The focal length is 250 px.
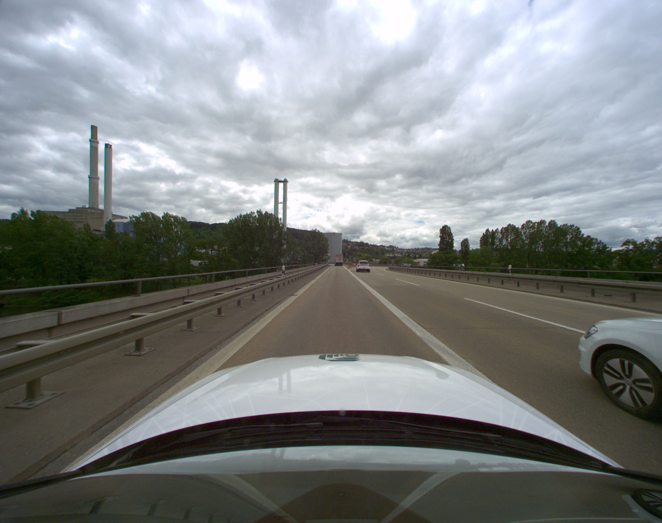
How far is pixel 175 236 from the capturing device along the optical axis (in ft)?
252

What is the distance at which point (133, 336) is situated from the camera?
333cm

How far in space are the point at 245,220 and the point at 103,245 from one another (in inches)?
1584

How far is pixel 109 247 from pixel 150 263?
13613 mm

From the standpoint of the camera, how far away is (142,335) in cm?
348

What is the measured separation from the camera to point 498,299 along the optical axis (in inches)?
384

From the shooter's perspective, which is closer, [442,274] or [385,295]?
[385,295]

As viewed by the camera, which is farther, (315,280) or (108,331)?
(315,280)

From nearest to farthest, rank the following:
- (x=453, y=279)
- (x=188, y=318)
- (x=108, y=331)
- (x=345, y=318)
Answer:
(x=108, y=331) → (x=188, y=318) → (x=345, y=318) → (x=453, y=279)

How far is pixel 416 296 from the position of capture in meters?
10.8

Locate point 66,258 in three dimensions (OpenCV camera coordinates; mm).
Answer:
(-74240, -333, 68417)

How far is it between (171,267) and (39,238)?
36.8 metres

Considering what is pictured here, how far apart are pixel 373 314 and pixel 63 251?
99788 millimetres

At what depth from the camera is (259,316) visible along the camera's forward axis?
691 centimetres

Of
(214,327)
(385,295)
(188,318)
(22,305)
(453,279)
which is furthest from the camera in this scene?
(22,305)

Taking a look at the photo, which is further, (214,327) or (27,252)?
(27,252)

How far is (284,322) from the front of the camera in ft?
20.5

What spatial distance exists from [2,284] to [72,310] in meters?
105

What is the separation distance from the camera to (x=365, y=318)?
21.7ft

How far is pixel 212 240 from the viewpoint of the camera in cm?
7434

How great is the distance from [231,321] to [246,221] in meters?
72.9

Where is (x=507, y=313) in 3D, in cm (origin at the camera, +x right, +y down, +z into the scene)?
(485, 151, 701)

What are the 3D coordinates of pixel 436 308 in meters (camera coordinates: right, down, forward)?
(3.18, 1.53, 7.84)
